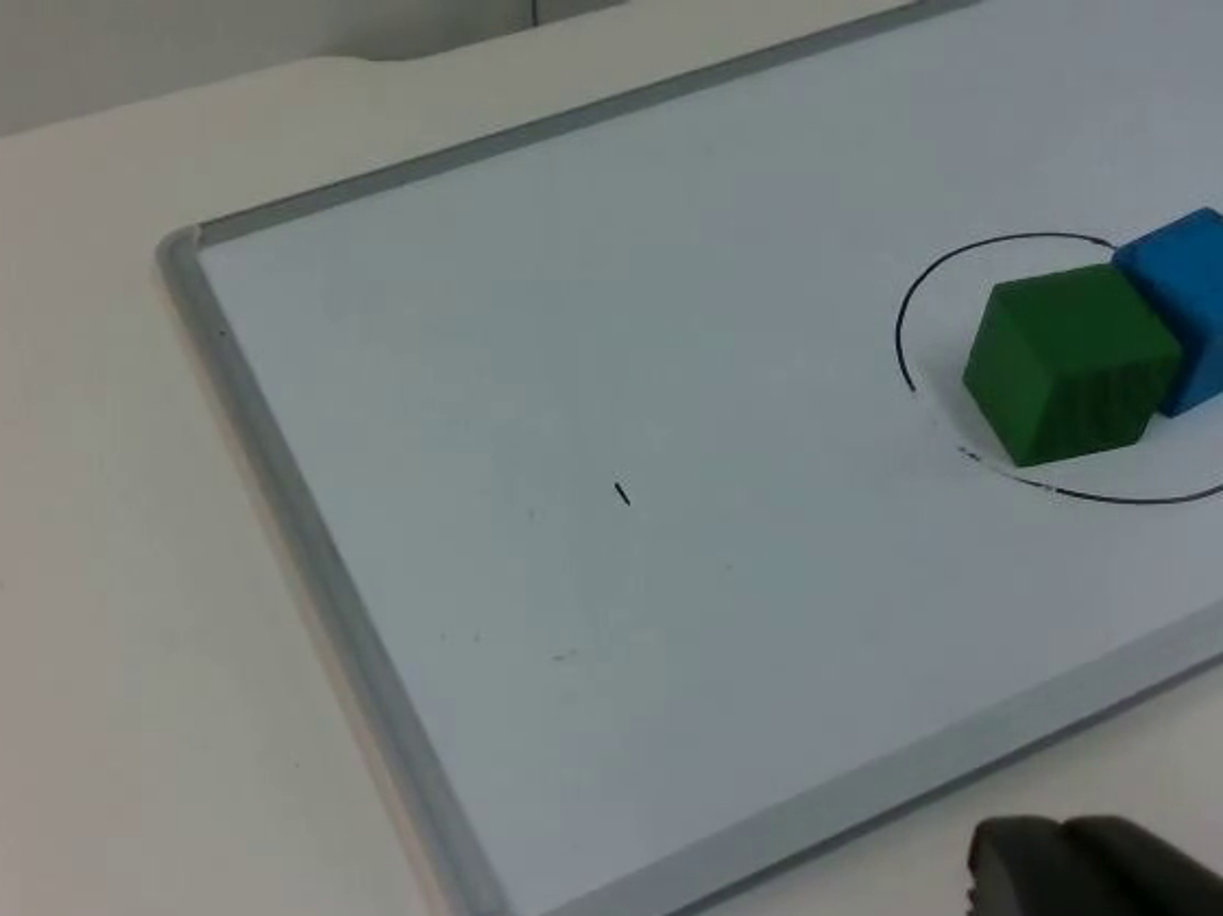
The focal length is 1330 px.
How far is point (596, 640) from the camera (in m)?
0.468
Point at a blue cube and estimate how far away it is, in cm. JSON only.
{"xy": [1171, 262], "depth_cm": 50.4}
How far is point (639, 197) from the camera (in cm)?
63.0
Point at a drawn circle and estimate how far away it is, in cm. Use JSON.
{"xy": [1080, 491], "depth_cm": 50.2}
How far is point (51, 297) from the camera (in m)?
0.604
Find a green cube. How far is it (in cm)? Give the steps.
Pixel: (1075, 365)
Opposite edges: (1055, 276), (1091, 453)
Apparent size = √((1091 - 1055)² + (453 - 276)²) = 181 px
Actual size ≈ 6.8 cm
Depth = focal length · actual size / apparent size = 1330 · 6.8 / 181 = 50.0 cm
